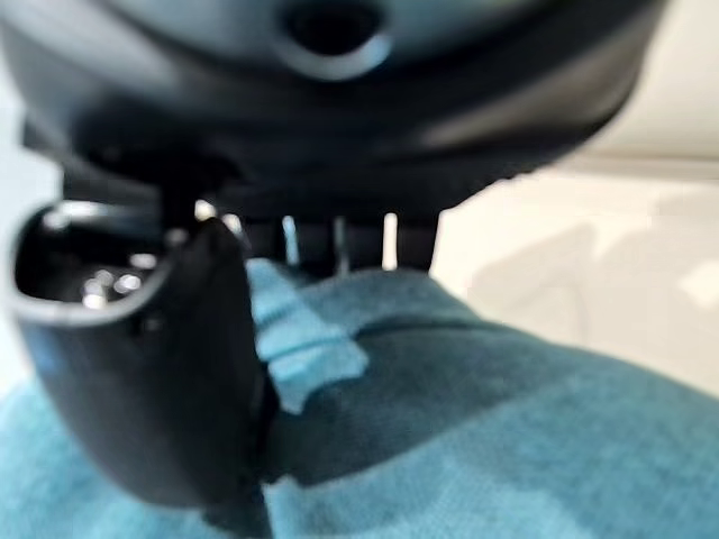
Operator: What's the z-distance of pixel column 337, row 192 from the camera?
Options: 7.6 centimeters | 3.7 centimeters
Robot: 7.6 centimeters
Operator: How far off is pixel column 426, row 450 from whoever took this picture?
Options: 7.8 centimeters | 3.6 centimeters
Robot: 7.8 centimeters
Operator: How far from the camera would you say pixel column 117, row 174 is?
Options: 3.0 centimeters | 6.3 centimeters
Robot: 6.3 centimeters
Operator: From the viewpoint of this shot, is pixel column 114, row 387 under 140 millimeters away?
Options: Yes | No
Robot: Yes
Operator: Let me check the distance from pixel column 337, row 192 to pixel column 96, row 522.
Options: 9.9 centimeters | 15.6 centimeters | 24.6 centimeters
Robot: 9.9 centimeters
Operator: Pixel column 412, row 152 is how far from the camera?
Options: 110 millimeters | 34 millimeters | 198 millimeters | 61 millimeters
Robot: 61 millimeters
